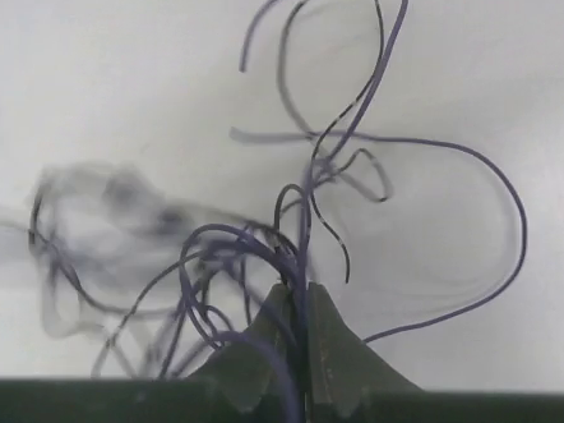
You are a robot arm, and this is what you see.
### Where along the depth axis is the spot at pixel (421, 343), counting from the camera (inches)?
It's roughly 9in from the lens.

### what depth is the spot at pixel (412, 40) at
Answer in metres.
Somewhere near 0.23m.

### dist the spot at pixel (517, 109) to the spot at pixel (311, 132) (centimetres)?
roughly 9cm

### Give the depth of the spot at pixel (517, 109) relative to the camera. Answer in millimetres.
215mm or so.

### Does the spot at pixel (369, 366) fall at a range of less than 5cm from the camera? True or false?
false

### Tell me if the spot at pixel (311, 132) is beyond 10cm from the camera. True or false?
true

